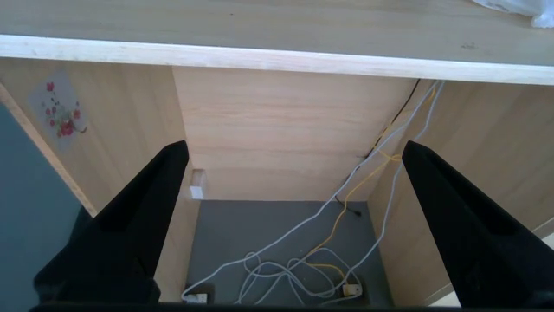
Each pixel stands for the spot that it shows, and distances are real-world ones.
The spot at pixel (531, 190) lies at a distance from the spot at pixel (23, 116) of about 0.801 meters.
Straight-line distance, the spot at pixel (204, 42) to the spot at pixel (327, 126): 0.774 meters.
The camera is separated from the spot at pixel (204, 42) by 0.224 meters.
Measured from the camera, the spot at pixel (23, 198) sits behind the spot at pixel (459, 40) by 0.688 meters.
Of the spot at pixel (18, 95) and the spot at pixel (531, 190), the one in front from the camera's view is the spot at pixel (18, 95).
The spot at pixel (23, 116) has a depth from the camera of 0.299 meters.
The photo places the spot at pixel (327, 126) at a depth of 0.964 meters.
